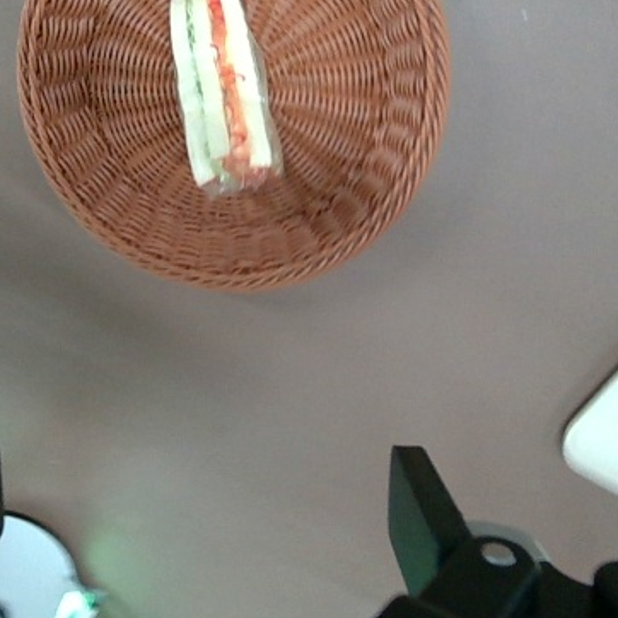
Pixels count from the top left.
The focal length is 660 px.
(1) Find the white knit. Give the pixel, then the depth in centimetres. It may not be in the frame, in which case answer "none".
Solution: none
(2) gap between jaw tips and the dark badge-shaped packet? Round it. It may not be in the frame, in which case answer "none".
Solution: none
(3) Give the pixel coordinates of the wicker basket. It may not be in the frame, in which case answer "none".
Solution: (364, 151)
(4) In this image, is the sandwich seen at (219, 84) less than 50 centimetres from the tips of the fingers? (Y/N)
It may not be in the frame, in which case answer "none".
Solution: Y.
